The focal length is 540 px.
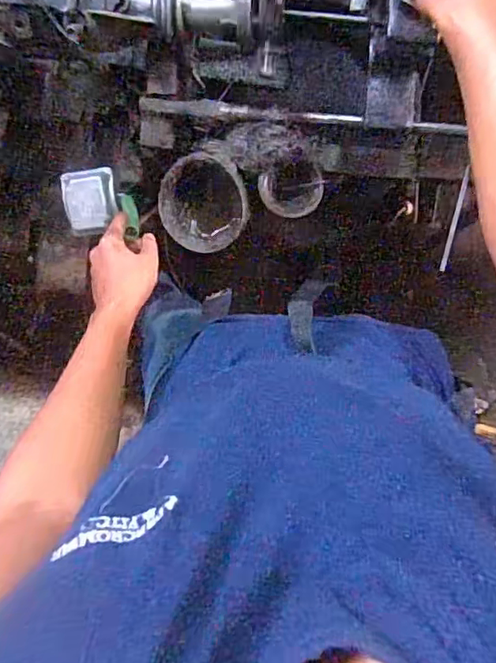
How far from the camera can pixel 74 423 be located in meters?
0.457

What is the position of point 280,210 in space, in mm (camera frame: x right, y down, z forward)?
(44, -166, 702)

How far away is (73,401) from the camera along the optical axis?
46.7 centimetres

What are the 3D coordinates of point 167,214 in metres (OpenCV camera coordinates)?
(-0.107, -0.162, 0.708)

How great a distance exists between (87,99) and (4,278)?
27.92 inches

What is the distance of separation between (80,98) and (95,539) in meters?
0.697

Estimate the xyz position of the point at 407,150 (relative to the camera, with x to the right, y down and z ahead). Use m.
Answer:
(0.207, -0.238, 0.662)

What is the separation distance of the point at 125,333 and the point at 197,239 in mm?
224

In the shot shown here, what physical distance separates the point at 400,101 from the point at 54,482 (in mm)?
534

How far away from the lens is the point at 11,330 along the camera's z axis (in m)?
1.373

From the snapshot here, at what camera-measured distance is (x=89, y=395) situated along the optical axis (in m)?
0.477

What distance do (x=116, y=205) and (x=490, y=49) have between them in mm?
516

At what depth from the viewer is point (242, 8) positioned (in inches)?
20.97

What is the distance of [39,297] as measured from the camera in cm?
134.7

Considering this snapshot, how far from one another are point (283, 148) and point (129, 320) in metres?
0.288

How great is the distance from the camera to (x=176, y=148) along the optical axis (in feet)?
2.177

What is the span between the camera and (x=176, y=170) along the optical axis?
673 millimetres

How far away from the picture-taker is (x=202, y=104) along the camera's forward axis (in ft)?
2.097
